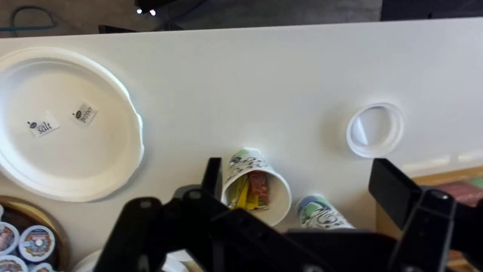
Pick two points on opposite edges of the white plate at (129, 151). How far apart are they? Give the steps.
Actual span ~ 22.4 cm
Edges: (72, 51), (72, 201)
Apparent span = 201 - 51 = 150 px
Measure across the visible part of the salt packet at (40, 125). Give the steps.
Actual span ~ 4.0 cm
Edges: (31, 130), (56, 119)
Apparent span = sqrt((56 - 31)**2 + (130 - 119)**2) = 27 px
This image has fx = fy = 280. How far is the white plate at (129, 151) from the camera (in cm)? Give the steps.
Depth = focal length * actual span / apparent span = 280 * 22.4 / 150 = 41.8 cm
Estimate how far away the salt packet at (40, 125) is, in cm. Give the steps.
Depth = focal length * actual span / apparent span = 280 * 4.0 / 27 = 41.5 cm
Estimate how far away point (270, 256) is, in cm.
7.4
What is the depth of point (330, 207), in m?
0.428
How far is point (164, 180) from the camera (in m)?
0.448
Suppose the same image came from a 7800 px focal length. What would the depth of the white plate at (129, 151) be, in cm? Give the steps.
Depth = focal length * actual span / apparent span = 7800 * 22.4 / 150 = 1164.8 cm
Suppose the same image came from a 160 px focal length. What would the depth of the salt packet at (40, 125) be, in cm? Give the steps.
Depth = focal length * actual span / apparent span = 160 * 4.0 / 27 = 23.7 cm
